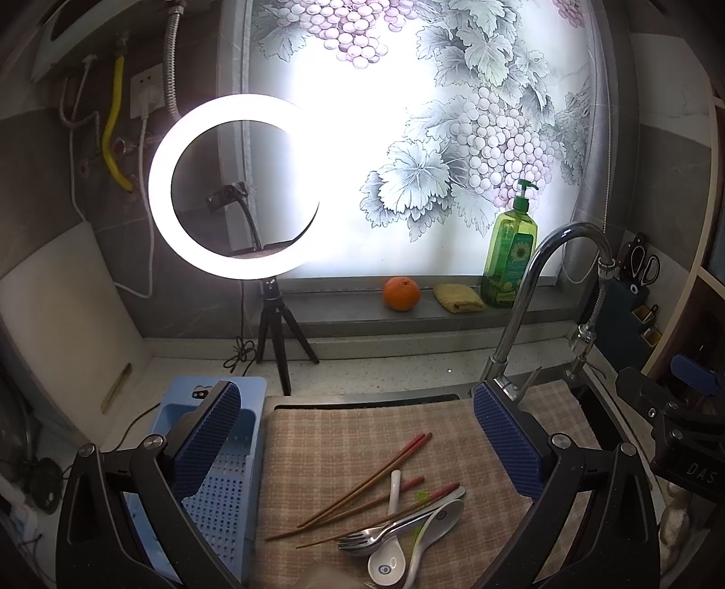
Question: Please determine how far apart the checked cloth at 345,435 and point 445,390 are. Give it in cm. Answer in a sentence.
Answer: The distance is about 21.5 cm.

Question: ok so point 190,165 and the blue perforated basket at 222,503, which one is further away from the camera in this shot
Tell me briefly.
Answer: Probably point 190,165.

Question: what is distance of the checked cloth at 345,435 to the camera
Give it in cm. Answer in a sentence.
Answer: I'd say 36.7 cm.

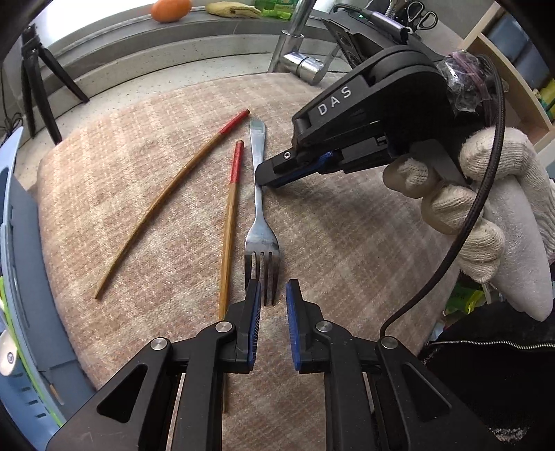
Question: Please determine how far apart the long chopstick at 158,202 and the fork at 260,207 are. Give it in cm. Answer in a sentence.
Answer: The distance is about 8.0 cm.

Question: ok so point 203,189 and point 329,119, which one is further away from the camera in this shot
Tell me briefly.
Answer: Probably point 203,189.

Question: what is distance of the steel tap at 298,58 to the camera
Give it in cm. Answer in a sentence.
Answer: I'd say 23.7 cm.

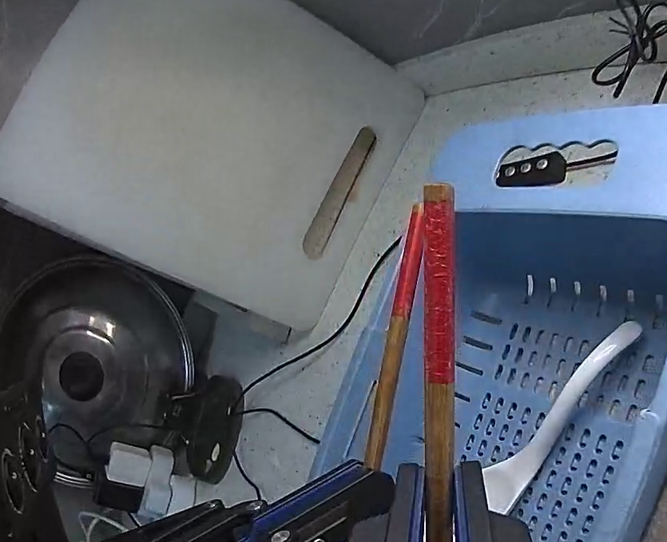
Question: Please determine how far apart the white plastic cutting board at 196,116 and point 642,480 are. Give it in cm. Answer in a sentence.
Answer: The distance is about 41.1 cm.

Question: ok so the white plastic cutting board at 196,116 and point 470,326, which one is further away from the camera in this shot
Tell me briefly.
Answer: Probably the white plastic cutting board at 196,116.

Question: what is distance of point 553,256 to the camera
Give it in cm. Answer in a sentence.
Answer: I'd say 24.3 cm.

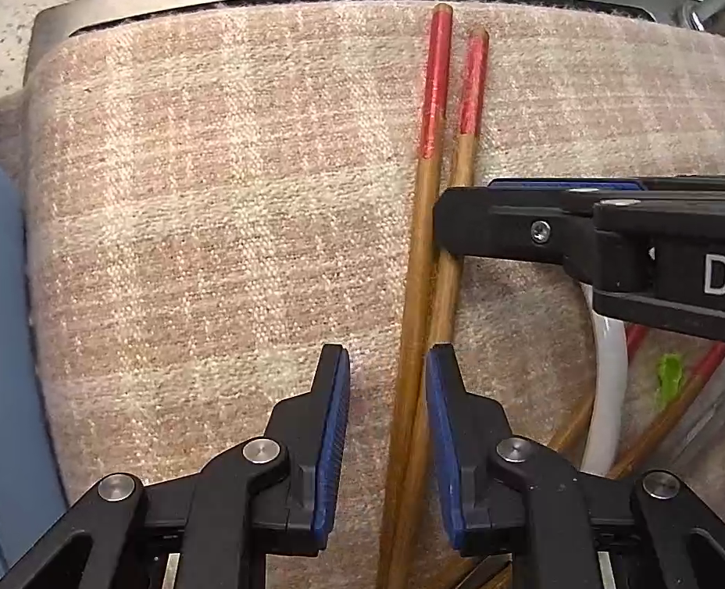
Question: Please determine how far apart the pinkish woven cloth at 210,215 and point 712,440 are. Give it in cm. Answer in a sentence.
Answer: The distance is about 20.5 cm.

Question: what is distance of the pinkish woven cloth at 210,215 to the camera
Give it in cm. Answer in a sentence.
Answer: I'd say 13.1 cm.

